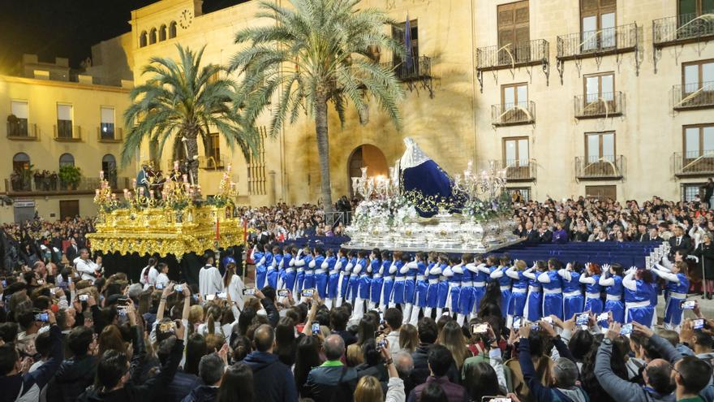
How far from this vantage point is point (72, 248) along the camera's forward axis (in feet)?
68.4

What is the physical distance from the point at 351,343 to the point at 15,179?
37089 mm

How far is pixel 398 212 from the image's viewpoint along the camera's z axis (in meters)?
16.6

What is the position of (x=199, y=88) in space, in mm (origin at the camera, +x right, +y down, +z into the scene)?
(-7343, -5247, 27016)

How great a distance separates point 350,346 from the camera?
211 inches

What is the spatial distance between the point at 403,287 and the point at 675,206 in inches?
483

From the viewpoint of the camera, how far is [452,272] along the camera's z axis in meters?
12.2

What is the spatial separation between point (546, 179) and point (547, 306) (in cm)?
1687

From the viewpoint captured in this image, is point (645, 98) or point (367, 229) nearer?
point (367, 229)

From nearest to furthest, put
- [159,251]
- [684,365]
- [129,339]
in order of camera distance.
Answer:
[684,365] < [129,339] < [159,251]

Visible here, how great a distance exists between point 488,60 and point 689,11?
8543 mm

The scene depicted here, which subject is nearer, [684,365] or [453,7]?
[684,365]

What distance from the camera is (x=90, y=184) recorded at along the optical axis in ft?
132

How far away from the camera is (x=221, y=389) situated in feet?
14.1

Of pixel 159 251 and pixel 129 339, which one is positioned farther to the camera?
pixel 159 251

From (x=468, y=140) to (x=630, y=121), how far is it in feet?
24.3

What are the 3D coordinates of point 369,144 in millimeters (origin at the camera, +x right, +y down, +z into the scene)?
(705, -3182, 32531)

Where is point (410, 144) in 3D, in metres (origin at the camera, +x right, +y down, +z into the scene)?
(1.54, -1.65, 16.83)

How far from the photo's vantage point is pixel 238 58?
23.7 meters

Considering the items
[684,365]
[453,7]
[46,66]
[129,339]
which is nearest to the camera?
[684,365]

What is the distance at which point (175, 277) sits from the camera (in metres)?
17.1

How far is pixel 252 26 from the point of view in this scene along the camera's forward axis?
3553 cm

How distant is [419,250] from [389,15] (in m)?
18.9
